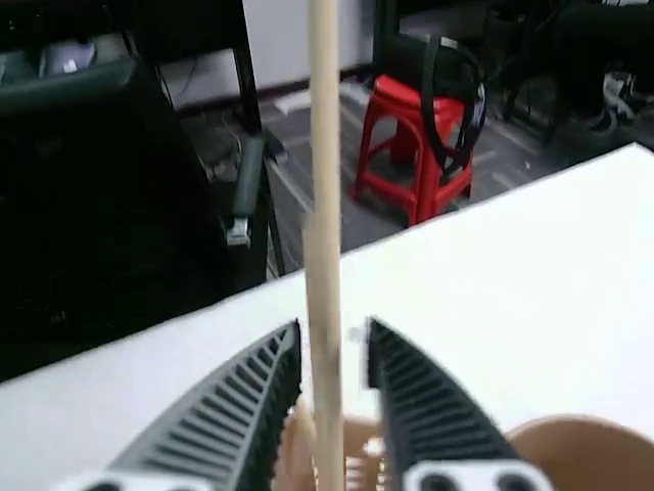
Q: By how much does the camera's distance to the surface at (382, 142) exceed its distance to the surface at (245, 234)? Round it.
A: ~0.9 m
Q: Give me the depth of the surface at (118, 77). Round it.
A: ~0.4 m
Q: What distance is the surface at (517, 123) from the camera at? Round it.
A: ~1.8 m
